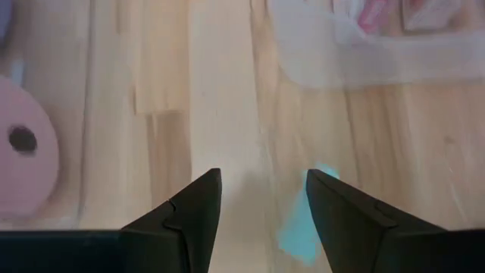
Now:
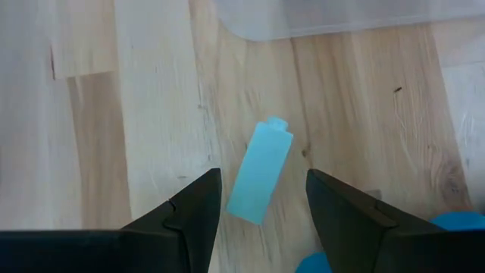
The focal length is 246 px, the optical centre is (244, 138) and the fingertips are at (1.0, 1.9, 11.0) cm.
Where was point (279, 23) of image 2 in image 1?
[333, 73]
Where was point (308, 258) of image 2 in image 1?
out of view
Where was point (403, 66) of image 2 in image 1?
[454, 117]
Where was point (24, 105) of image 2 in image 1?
[109, 135]
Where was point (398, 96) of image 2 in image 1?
[449, 145]
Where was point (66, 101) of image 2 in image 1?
[143, 134]
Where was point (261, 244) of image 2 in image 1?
out of view
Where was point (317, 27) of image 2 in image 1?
[369, 79]
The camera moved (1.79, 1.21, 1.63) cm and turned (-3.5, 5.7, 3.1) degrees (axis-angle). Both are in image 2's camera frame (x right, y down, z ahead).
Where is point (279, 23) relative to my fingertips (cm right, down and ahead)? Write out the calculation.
In image 1: (333, 73)
Lens distortion: small
Corrected for the turn = (333, 73) rotated by (3.5, -5.7, -3.1) degrees = (304, 55)
Shift in y = 55 − 23 = 32 px
Pixels from centre = 55 − 138 = -83 px
Depth = (focal length × move down − pixels from centre × move ahead) / shift = (246 × 1.21 − (-83) × 1.63) / 32 = (297.66 − (-135.29)) / 32 = 432.95 / 32 = 13.5 cm
Right of the camera = (x − centre x) × depth / focal length = (279 − 244) × 13.5 / 246 = 1.9 cm
Down from the camera = (y − centre y) × depth / focal length = (23 − 138) × 13.5 / 246 = -6.3 cm
Offset = (right, down, depth) − fingertips = (1.9, -6.3, 13.5) − (1.0, 1.9, 11.0) = (0.9, -8.2, 2.5) cm
Between the fingers? no
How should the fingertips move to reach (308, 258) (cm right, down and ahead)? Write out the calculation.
In image 1: out of view, so can't triangulate
Depth by eye ≈ 11.9 cm
Right of the camera = (x − centre x) × depth / focal length = (308 − 244) × 11.9 / 246 = 3.1 cm
Down from the camera = (y − centre y) × depth / focal length = (258 − 138) × 11.9 / 246 = 5.8 cm
Offset = (right, down, depth) − fingertips = (3.1, 5.8, 11.9) − (1.0, 1.9, 11.0) = (2.1, 3.9, 0.9) cm
Between the fingers? no
